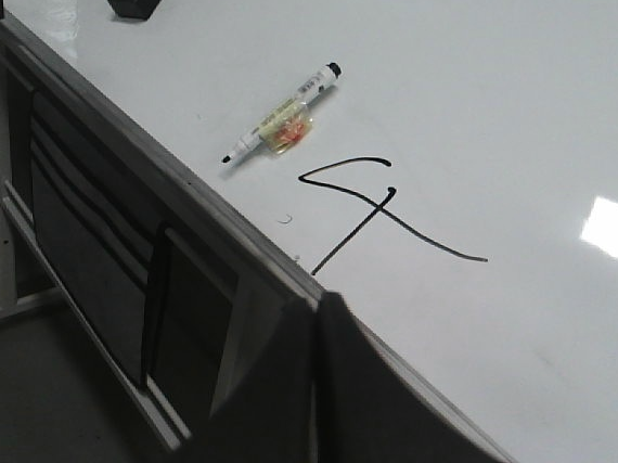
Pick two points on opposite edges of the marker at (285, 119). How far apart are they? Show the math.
Real size: about 3.4 cm
Edges: (275, 108), (301, 138)
Apparent size = sqrt((301 - 275)^2 + (138 - 108)^2) = 40 px
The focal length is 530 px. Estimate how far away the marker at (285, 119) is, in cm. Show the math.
Depth = focal length * real size / apparent size = 530 * 3.4 / 40 = 45.0 cm
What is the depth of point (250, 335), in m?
0.531
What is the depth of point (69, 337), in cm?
132.1
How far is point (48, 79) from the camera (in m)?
0.672
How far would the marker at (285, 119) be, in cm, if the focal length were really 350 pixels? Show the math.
Depth = focal length * real size / apparent size = 350 * 3.4 / 40 = 29.8 cm
